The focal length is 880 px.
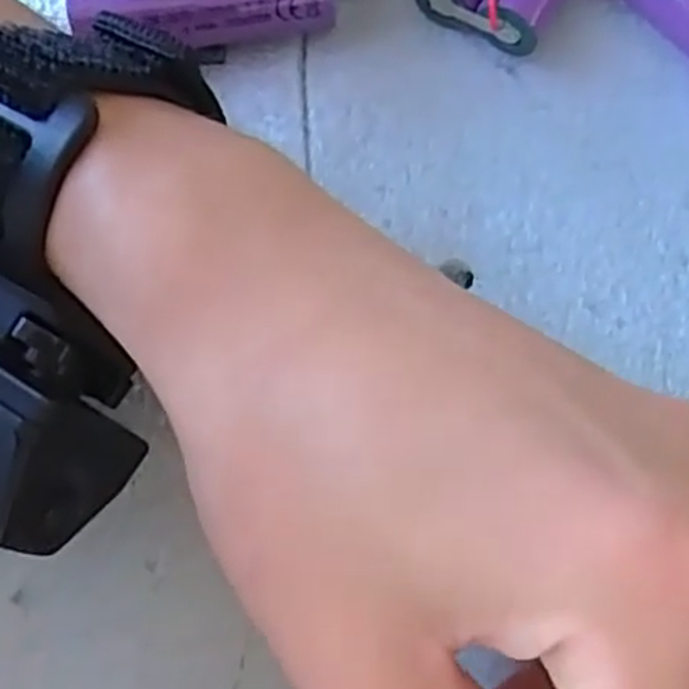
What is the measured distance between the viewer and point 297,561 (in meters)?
0.13

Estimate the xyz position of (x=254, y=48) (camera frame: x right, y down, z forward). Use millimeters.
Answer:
(-24, -78, 231)

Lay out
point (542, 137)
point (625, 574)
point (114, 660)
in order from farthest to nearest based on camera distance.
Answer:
1. point (542, 137)
2. point (114, 660)
3. point (625, 574)

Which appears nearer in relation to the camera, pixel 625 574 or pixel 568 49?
pixel 625 574

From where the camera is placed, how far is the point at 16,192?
14.5cm

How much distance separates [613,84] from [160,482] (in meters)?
0.15

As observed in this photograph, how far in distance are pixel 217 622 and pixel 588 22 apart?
178mm

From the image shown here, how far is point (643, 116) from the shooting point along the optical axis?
0.22 meters

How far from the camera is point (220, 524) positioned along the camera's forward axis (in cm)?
13.2

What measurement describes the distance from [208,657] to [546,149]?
5.70 inches

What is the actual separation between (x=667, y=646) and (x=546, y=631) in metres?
0.01

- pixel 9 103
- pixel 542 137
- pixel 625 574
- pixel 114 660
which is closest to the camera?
pixel 625 574

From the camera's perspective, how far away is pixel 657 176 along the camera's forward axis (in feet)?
0.72

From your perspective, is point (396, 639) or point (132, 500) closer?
point (396, 639)

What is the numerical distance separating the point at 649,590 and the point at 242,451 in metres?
0.06

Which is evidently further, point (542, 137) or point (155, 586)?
point (542, 137)

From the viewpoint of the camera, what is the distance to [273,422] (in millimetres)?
126

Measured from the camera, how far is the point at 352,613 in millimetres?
126

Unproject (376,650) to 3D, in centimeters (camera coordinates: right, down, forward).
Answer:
(0.5, 4.3, 12.6)

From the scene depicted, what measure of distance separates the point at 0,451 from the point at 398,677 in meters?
0.08

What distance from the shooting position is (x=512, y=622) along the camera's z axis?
11.5 centimetres

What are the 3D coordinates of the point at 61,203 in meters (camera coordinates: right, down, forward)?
(-0.045, -0.023, 0.144)

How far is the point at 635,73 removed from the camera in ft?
0.75
